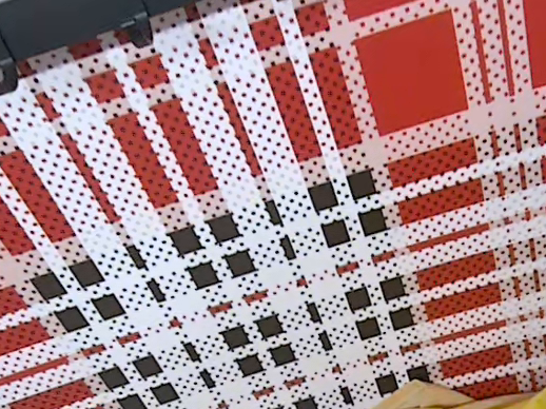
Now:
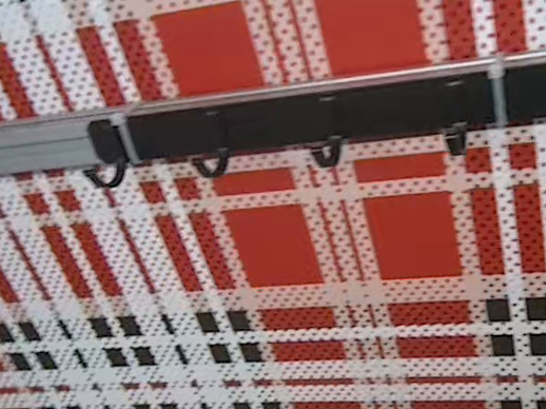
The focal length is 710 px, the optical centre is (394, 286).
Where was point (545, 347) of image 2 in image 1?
[113, 308]
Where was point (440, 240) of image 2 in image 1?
out of view
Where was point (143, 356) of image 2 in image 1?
out of view
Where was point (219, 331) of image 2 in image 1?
out of view
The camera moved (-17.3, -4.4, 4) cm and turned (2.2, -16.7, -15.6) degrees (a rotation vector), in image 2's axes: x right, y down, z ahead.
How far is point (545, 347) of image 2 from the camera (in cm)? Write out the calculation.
Same point in image 1: (113, 308)
Lens distortion: small
Without the rotation = (113, 308) rotated by (-2.2, 16.7, 15.6) degrees = (331, 288)
Shift in x = 331 - 545 = -214 px
Pixels from centre = 331 - 394 = -63 px
Depth = (focal length * move right - pixels from centre * move ahead) / shift = (710 * (-17.3) - (-63) * 4) / (-214) = (-12283 - (-252)) / (-214) = -12031 / (-214) = 56.2 cm
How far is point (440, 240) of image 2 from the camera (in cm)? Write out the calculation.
Same point in image 1: out of view, so can't triangulate
Depth: about 52.7 cm
